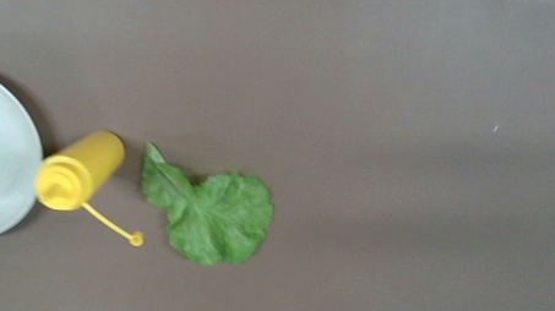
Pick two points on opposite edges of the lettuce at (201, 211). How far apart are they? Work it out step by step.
Real size: about 14.5 cm
Endpoints: (144, 193), (266, 232)
Size in the image = sqrt((266 - 144)^2 + (232 - 193)^2) = 128 px
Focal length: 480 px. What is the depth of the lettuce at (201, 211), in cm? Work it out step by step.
Distance from the camera = focal length * real size / size in the image = 480 * 14.5 / 128 = 54.4 cm
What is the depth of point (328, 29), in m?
0.485
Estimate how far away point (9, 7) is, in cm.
48.6
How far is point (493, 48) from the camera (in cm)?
48.6
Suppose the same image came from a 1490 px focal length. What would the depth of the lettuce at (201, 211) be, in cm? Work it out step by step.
Distance from the camera = focal length * real size / size in the image = 1490 * 14.5 / 128 = 168.8 cm
